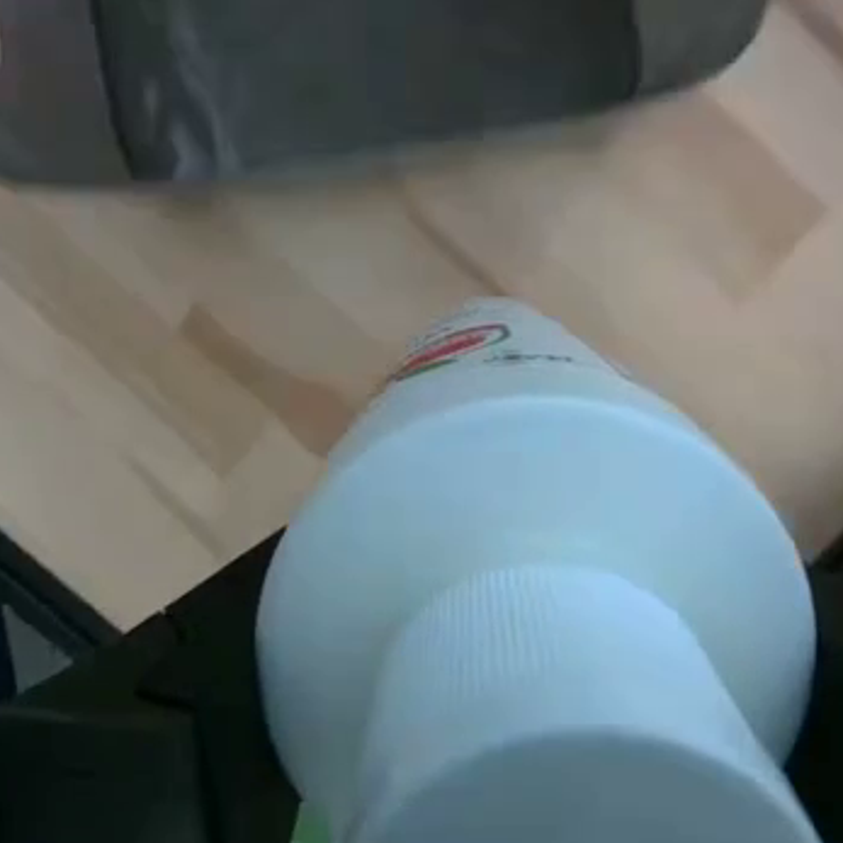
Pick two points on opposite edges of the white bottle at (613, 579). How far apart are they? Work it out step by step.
Actual size ~ 5.1 cm
Endpoints: (268, 579), (805, 579)
Apparent size = 805 - 268 = 537 px
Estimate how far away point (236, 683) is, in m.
0.07
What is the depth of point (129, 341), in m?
0.27
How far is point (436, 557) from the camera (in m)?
0.07
